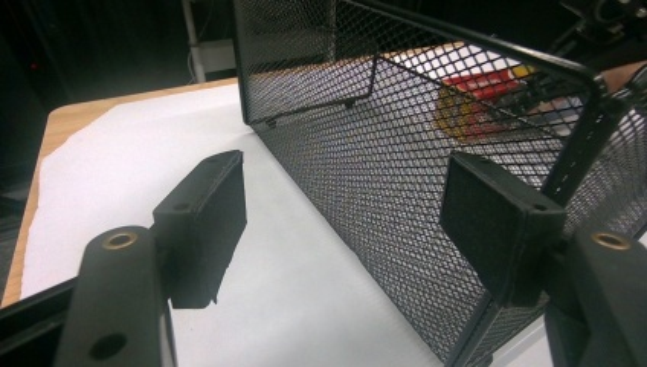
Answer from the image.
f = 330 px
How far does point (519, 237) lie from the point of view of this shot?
About 73mm.
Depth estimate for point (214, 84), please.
About 496mm.
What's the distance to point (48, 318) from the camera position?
About 63mm.
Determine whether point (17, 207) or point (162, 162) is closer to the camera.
Point (162, 162).
